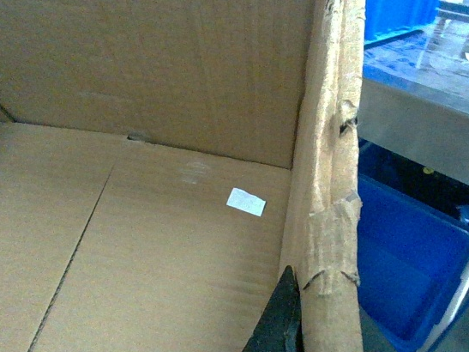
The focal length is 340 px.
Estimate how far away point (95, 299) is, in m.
0.245
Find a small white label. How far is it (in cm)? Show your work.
Position in the image: (241, 200)
Opposite edges: (230, 196), (264, 208)
Apparent size = √((264 − 230)² + (208 − 196)²) = 36 px
Actual size ≈ 3.1 cm
Depth = focal length × actual size / apparent size = 340 × 3.1 / 36 = 29.3 cm
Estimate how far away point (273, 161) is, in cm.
30.5
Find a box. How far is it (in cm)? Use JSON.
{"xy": [159, 99], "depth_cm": 26.6}
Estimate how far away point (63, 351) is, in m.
0.227
